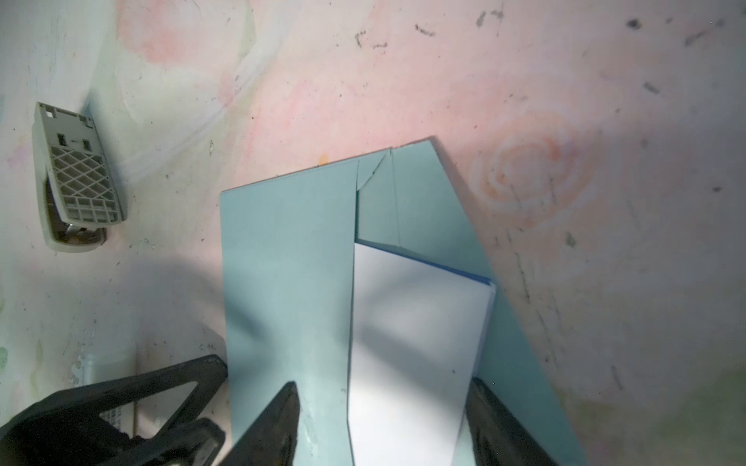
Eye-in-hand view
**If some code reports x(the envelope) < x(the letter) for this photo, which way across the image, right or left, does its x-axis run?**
Right.

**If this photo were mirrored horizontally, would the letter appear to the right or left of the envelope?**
Left.

